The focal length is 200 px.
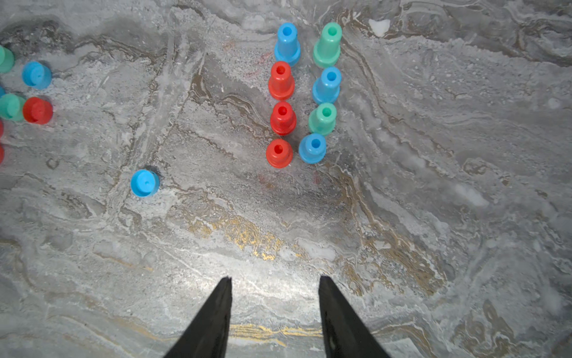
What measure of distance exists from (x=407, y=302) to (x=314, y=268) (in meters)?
0.092

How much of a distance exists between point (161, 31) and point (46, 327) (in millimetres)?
315

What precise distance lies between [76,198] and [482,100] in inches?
16.77

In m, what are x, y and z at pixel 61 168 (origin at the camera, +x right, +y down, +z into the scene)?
(-0.233, -0.006, 0.216)

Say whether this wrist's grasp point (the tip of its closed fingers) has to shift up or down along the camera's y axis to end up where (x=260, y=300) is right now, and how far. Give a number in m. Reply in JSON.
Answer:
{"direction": "down", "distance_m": 0.065}

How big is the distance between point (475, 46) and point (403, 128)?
105mm

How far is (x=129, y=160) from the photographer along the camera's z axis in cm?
21.2

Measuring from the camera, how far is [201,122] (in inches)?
8.28

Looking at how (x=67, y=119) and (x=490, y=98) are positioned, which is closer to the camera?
(x=490, y=98)

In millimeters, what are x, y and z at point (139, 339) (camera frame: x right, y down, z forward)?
(-140, 155, 203)

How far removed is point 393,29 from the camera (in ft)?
0.670

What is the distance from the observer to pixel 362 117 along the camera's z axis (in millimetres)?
202

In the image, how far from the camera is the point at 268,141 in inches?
8.11

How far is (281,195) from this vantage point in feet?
0.664

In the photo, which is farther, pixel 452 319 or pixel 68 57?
pixel 68 57

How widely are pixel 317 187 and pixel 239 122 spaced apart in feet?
0.331

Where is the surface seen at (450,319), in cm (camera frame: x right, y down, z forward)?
(16.3, 12.7, 18.8)

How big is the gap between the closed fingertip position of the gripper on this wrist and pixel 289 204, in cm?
11.0

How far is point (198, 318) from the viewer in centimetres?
7.0

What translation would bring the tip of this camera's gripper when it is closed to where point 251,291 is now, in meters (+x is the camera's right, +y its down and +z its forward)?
(-0.026, 0.057, 0.104)

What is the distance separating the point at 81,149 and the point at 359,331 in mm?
291

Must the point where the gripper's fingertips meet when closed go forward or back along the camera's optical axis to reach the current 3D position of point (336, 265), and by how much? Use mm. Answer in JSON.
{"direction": "forward", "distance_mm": 101}

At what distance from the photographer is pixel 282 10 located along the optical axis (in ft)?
0.693

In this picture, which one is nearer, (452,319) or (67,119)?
(452,319)

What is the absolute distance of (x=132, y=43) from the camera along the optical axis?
0.718ft
